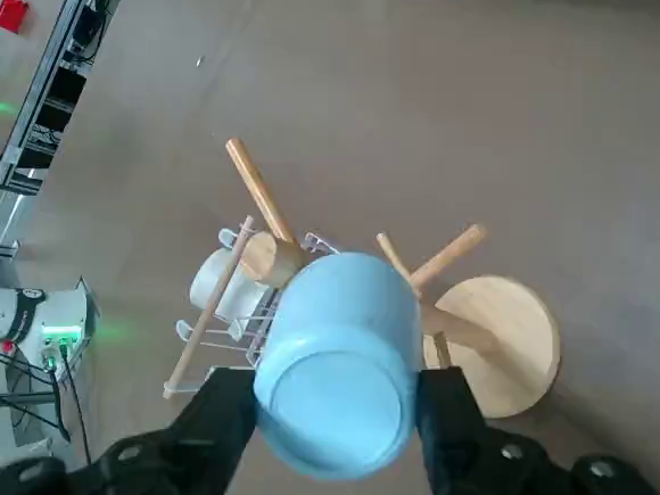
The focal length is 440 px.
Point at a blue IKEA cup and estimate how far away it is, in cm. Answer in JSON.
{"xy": [341, 352], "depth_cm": 11.9}
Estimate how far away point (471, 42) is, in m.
0.587
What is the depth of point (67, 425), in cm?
102.2
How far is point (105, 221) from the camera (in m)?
1.154
